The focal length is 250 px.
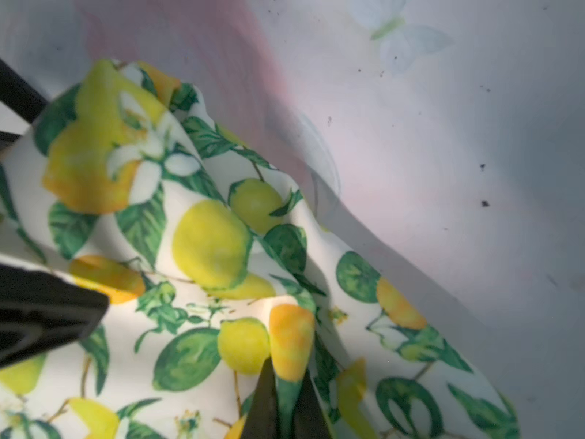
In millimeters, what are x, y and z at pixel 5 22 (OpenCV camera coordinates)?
(-138, -88, 115)

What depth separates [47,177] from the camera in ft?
0.199

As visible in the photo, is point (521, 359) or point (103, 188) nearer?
point (103, 188)

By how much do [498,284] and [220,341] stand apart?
11.5 centimetres

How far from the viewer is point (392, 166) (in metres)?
0.110

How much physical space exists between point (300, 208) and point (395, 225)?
0.138ft

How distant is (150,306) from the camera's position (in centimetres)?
8.7

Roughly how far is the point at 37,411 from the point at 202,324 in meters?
0.065

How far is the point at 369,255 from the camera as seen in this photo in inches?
4.18

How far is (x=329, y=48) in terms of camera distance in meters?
0.114

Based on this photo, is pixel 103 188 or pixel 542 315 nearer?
pixel 103 188

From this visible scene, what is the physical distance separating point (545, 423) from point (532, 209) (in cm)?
8.0

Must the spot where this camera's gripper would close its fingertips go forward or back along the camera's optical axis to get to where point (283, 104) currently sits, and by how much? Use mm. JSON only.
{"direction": "forward", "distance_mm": 19}

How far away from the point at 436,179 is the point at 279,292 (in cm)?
8.1

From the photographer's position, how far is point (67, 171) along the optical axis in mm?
61

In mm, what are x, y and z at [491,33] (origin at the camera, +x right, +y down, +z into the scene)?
(87, -76, 116)

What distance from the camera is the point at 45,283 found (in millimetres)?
58

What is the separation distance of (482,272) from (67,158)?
0.485 ft

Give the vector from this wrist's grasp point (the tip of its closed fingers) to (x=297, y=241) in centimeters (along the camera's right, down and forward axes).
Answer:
(0.8, -4.5, 0.3)

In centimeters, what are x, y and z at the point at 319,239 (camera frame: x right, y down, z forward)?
(1.0, 0.7, 9.4)

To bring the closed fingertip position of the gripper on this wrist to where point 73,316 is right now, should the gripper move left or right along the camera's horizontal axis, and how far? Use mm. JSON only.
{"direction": "left", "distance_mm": 56}

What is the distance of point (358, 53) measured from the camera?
0.114 meters

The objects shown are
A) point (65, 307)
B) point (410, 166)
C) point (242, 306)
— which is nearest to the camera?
point (65, 307)

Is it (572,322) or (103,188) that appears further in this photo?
(572,322)

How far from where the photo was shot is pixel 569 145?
11.1cm

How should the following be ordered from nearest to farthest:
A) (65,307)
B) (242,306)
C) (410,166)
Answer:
(65,307), (242,306), (410,166)

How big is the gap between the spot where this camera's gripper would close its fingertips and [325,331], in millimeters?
23
